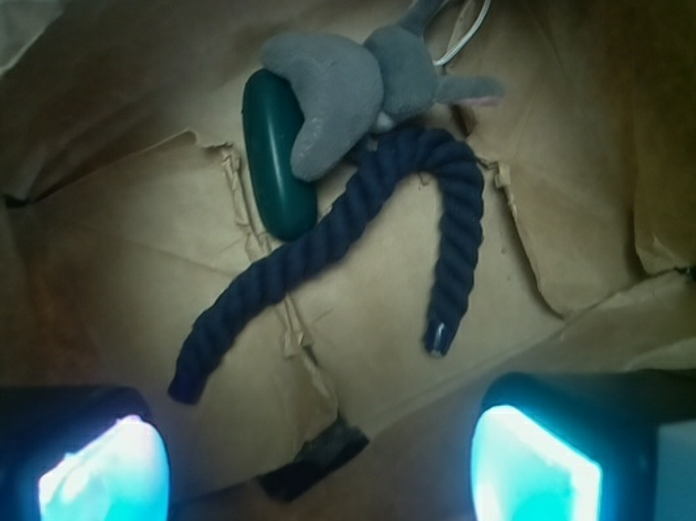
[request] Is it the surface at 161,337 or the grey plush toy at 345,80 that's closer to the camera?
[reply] The grey plush toy at 345,80
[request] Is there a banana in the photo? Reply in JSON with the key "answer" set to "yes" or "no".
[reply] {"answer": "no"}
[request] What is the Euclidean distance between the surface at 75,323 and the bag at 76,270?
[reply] 24 millimeters
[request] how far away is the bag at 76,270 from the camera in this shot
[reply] 178 millimeters
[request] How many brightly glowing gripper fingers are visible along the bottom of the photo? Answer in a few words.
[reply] Two fingers
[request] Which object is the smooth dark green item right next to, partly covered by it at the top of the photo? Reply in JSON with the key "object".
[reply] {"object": "grey plush toy"}
